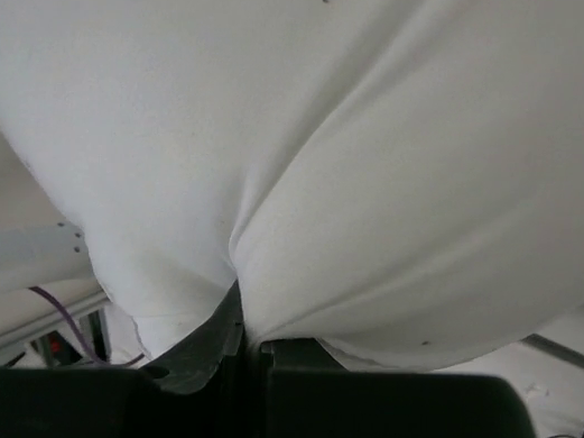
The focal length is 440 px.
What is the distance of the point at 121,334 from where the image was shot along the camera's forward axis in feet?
2.82

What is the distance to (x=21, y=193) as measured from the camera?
0.73 meters

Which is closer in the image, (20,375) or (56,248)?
(20,375)

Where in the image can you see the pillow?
[302,134]

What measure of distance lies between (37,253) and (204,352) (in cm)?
42.9

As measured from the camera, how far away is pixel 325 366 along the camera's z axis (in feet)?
0.25

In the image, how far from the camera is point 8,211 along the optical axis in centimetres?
71.7

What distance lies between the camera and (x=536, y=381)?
367 millimetres

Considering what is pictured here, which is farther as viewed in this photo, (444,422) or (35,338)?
(35,338)

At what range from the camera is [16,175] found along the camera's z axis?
711 millimetres

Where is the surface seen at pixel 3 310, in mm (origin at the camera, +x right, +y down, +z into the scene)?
(-454, 144, 668)

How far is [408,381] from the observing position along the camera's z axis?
0.110ft

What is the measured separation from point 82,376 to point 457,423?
2.8 centimetres

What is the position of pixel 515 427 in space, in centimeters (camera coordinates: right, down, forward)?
(1.6, 1.5, 3.1)

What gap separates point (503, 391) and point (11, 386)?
0.04m

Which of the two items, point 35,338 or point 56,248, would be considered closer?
point 56,248

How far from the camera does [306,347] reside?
8.6cm

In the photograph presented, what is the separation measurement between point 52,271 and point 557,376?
1.588 feet
